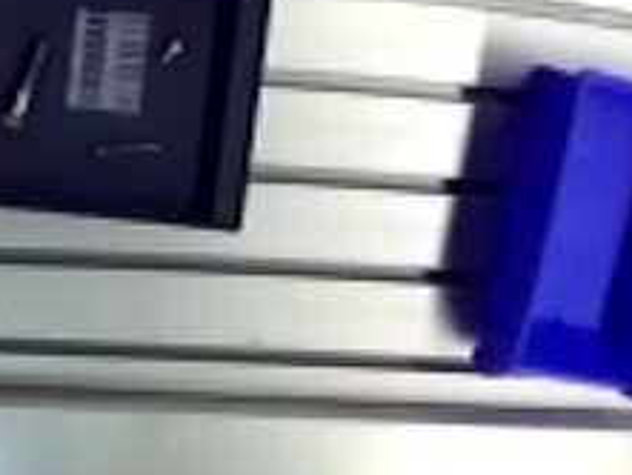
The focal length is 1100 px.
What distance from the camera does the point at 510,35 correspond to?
22.24 inches

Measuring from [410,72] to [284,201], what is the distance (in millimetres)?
94

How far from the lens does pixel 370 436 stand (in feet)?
1.964

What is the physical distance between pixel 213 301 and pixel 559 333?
0.631 ft

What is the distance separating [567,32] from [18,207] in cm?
29.8

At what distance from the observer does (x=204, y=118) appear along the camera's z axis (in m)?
0.548

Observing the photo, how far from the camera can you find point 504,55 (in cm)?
56.7

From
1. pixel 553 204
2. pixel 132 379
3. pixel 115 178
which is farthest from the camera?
pixel 132 379

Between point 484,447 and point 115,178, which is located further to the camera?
point 484,447

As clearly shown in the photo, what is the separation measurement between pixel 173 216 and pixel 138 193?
21 mm

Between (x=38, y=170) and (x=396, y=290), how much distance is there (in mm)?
199

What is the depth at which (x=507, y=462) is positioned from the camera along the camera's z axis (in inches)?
24.22

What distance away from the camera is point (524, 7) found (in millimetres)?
568

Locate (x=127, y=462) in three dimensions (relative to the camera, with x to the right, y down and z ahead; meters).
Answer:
(-0.103, 0.123, 0.588)

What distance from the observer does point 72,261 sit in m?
0.569

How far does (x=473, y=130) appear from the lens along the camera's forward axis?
0.576m

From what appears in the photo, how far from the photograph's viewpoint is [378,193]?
0.577 meters

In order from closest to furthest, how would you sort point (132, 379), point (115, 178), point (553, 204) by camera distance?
point (553, 204), point (115, 178), point (132, 379)

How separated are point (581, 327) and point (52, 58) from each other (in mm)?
322

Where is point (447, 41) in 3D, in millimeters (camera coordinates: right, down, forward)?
(69, -102, 562)

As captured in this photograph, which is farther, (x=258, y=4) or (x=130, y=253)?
(x=130, y=253)

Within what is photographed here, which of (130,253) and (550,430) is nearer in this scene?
(130,253)

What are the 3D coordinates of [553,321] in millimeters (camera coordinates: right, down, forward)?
(133, 45, 606)
